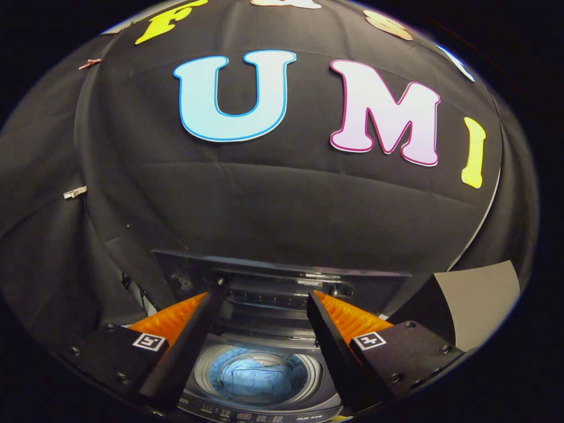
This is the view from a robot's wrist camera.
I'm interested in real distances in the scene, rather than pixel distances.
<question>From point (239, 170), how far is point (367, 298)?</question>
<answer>42.7 centimetres</answer>
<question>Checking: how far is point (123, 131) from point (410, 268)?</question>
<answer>119.4 centimetres</answer>
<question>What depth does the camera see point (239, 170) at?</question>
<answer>47.5 centimetres</answer>
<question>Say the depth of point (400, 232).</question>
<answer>54.5 centimetres</answer>
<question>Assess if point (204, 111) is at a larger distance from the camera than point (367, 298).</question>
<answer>yep</answer>
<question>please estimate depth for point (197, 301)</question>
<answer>12.1 centimetres</answer>
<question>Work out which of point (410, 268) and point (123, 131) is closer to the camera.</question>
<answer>point (123, 131)</answer>
